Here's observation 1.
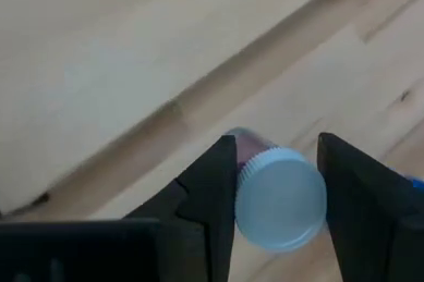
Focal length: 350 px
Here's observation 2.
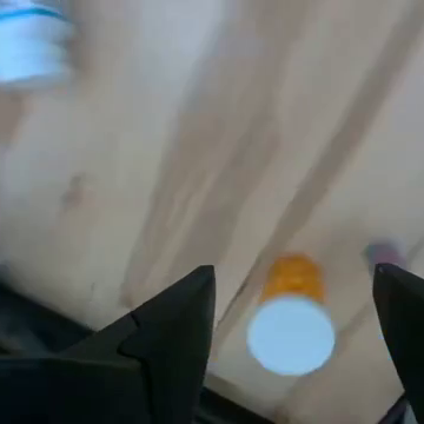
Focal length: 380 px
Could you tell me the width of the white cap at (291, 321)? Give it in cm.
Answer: 4.3 cm
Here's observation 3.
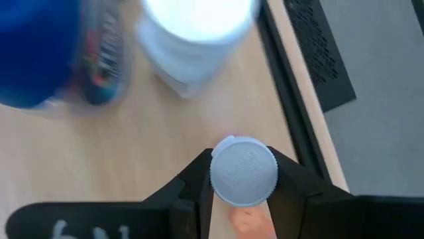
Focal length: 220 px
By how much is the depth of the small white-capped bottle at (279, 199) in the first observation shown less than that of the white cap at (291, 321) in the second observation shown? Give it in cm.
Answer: 9.8 cm
